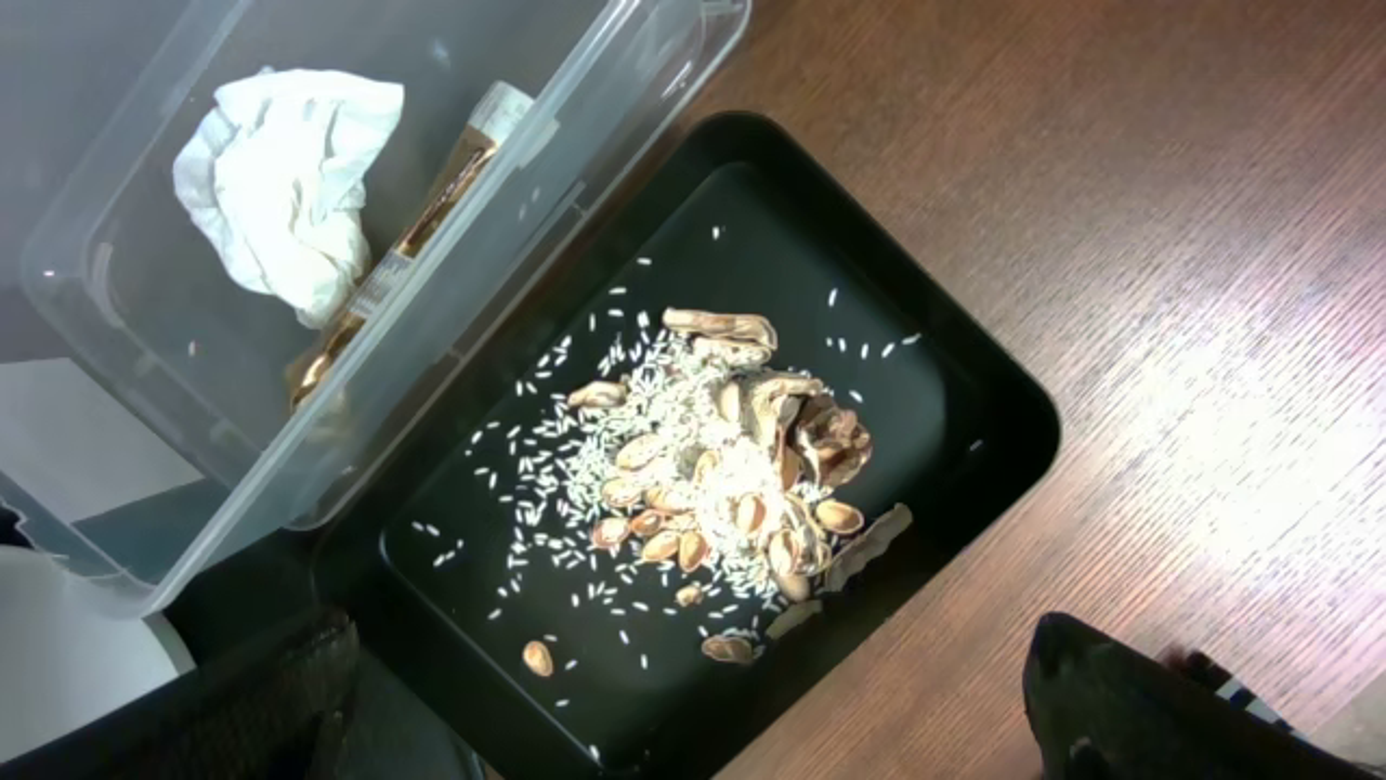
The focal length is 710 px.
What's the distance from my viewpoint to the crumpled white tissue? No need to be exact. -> 11 inches
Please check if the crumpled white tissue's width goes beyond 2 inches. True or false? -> true
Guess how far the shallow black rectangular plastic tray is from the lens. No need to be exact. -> 12 inches
